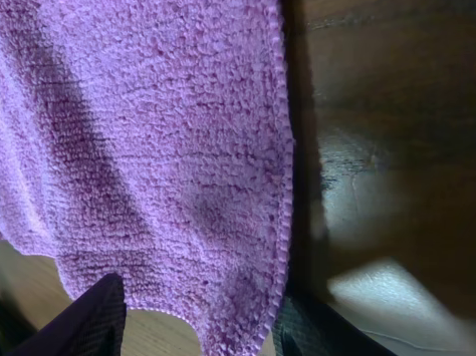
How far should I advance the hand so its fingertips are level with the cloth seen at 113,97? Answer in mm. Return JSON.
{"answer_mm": 38}
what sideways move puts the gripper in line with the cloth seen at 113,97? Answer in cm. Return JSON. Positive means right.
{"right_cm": -2.7}
